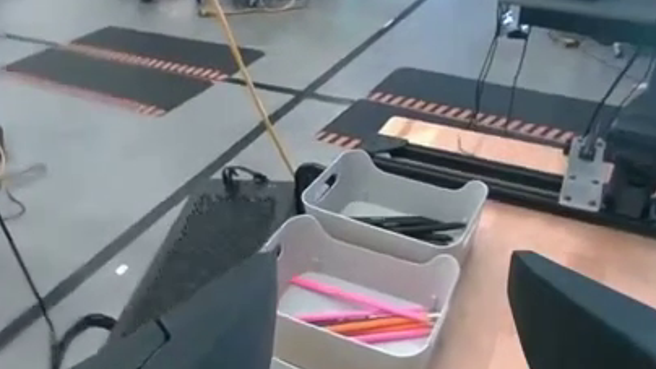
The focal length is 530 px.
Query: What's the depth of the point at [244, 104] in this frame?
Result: 2.970 m
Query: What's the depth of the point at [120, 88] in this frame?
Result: 3.214 m
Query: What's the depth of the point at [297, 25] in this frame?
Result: 4.085 m
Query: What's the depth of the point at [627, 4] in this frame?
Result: 0.992 m
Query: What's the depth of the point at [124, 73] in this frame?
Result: 3.402 m
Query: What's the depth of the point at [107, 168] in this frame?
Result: 2.475 m
